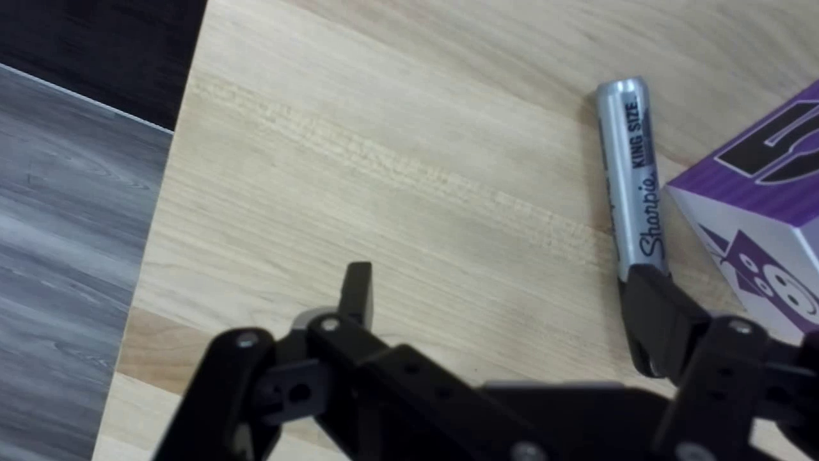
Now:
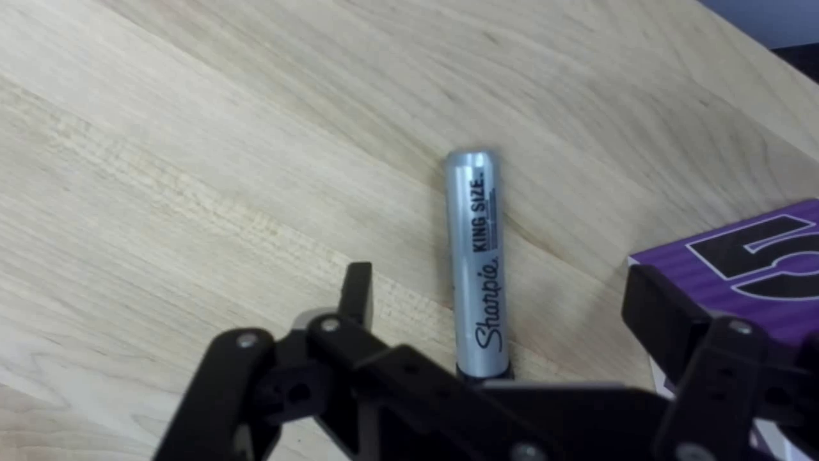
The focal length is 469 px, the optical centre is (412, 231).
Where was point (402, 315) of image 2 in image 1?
[561, 243]
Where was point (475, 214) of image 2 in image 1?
[632, 133]
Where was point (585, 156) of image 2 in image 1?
[719, 74]
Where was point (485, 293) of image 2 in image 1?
[646, 205]
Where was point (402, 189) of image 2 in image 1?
[553, 127]
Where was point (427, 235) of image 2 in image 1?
[578, 166]
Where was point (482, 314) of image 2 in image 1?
[645, 225]
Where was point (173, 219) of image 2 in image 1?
[360, 180]
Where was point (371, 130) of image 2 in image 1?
[523, 79]
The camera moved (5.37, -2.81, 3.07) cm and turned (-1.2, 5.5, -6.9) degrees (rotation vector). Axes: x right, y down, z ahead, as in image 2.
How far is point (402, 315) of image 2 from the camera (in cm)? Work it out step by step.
Same point in image 1: (561, 243)
Lens distortion: small
With the camera's turn undone = (561, 243) rotated by (1.2, -5.5, 6.9) degrees = (511, 248)
Parallax in x = 511 - 402 = 109 px
Pixels from centre = 511 - 412 = 99 px
Depth = (focal length · move right - pixels from centre · move ahead) / parallax = (469 · 5.37 - 99 · 3.07) / 109 = (2518.53 - 303.93) / 109 = 2214.6 / 109 = 20.3 cm
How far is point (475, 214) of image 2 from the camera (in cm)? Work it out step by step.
Same point in image 1: (632, 133)
Lens distortion: small
With the camera's turn undone = (632, 133) rotated by (1.2, -5.5, 6.9) degrees = (590, 150)
Parallax in x = 590 - 475 = 115 px
Pixels from centre = 590 - 412 = 178 px
Depth = (focal length · move right - pixels from centre · move ahead) / parallax = (469 · 5.37 - 178 · 3.07) / 115 = (2518.53 - 546.46) / 115 = 1972.07 / 115 = 17.1 cm
